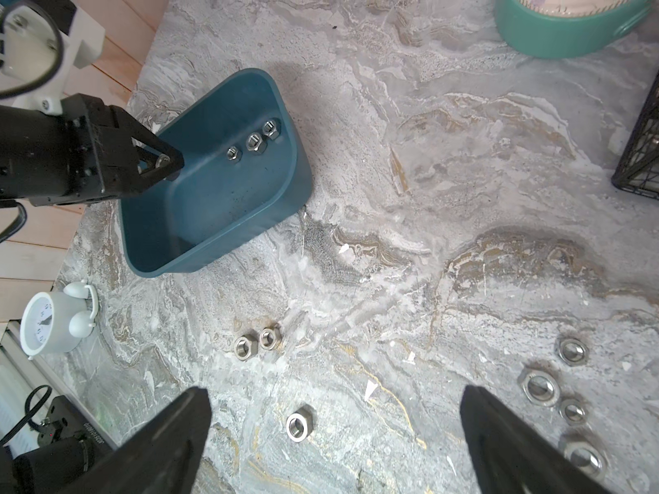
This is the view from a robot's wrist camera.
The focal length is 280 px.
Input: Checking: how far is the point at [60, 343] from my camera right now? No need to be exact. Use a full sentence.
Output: In this image, the depth of the point at [60, 343] is roughly 42 cm.
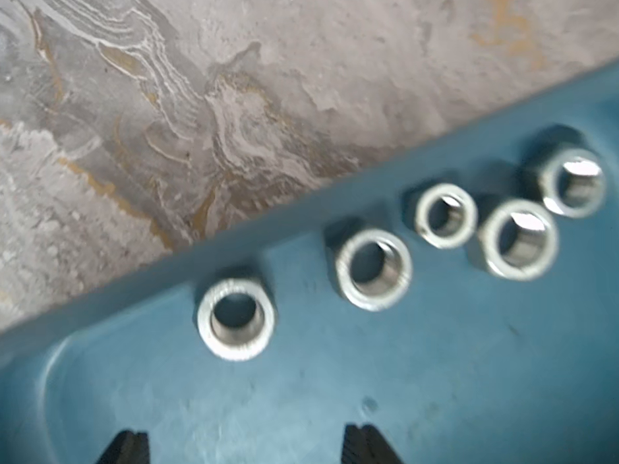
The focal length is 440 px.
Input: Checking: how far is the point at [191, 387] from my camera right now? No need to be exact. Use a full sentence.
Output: In this image, the depth of the point at [191, 387] is roughly 15 cm.
